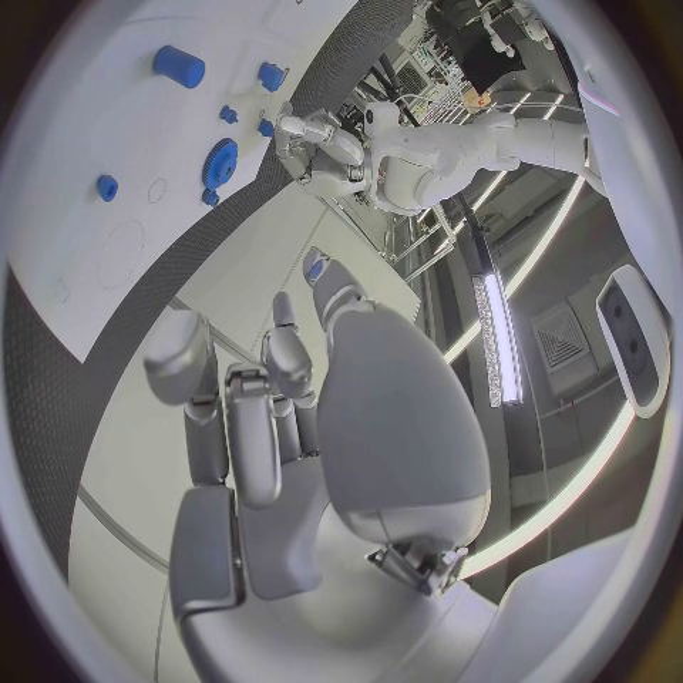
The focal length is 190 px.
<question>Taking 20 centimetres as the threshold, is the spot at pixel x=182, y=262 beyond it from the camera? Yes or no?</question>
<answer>Yes</answer>
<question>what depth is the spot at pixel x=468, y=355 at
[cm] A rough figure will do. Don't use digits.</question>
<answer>Two hundred eighteen centimetres</answer>
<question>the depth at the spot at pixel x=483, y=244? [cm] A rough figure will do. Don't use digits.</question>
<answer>Fifty-seven centimetres</answer>
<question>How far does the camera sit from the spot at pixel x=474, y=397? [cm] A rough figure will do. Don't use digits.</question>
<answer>Two hundred centimetres</answer>
